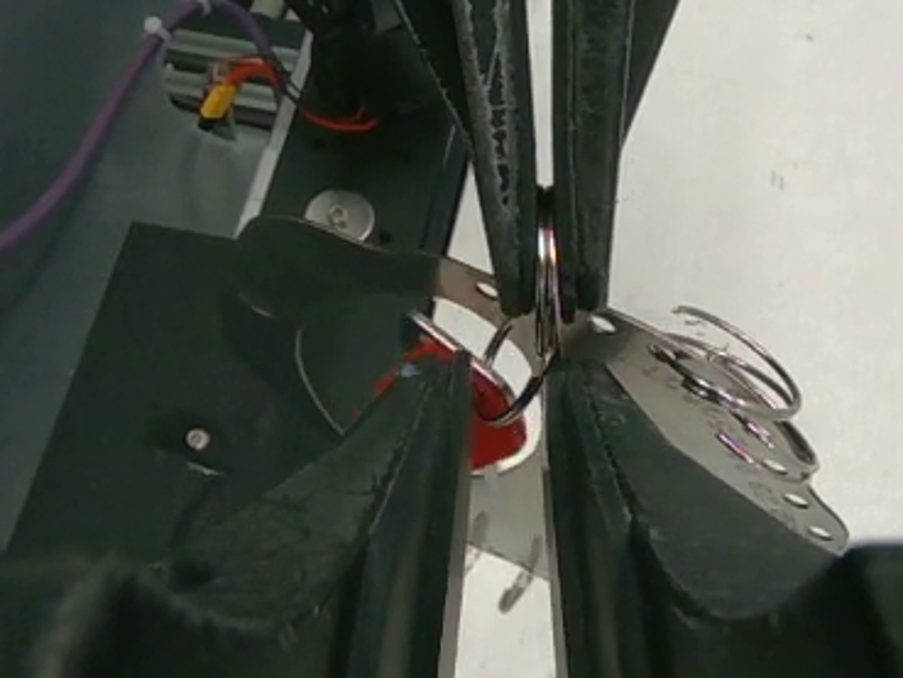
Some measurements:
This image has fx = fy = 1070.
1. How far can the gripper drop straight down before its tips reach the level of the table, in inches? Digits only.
10.5
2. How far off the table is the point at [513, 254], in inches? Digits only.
11.4
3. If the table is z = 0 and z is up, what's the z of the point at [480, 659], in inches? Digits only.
0.0
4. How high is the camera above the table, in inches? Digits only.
16.0
